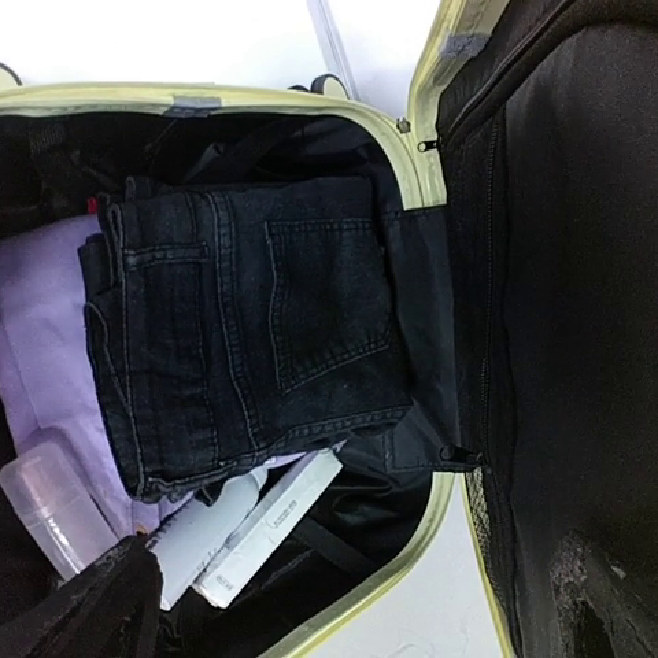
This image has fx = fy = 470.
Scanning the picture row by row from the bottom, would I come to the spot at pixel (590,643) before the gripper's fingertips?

Yes.

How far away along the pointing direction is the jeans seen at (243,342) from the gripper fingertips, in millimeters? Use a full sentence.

The fingertips would draw level with the jeans seen at (243,342) after a forward move of 212 millimeters.

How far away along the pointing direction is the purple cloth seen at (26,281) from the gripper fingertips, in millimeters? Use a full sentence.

The fingertips would draw level with the purple cloth seen at (26,281) after a forward move of 169 millimeters.

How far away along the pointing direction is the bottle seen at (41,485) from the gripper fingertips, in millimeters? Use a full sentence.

The fingertips would draw level with the bottle seen at (41,485) after a forward move of 111 millimeters.

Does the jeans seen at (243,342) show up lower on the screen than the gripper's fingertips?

No.

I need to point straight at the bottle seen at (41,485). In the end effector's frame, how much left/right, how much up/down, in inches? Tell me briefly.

Go 7.6 inches to the left and 4.1 inches down.

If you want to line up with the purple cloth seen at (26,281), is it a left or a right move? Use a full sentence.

Measured against the claw, the purple cloth seen at (26,281) lies left.

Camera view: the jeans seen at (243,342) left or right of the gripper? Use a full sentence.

For alignment with the jeans seen at (243,342), the direction of travel is left.

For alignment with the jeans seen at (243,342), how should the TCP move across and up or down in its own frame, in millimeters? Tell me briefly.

It's 72 millimeters to the left and 55 millimeters down.

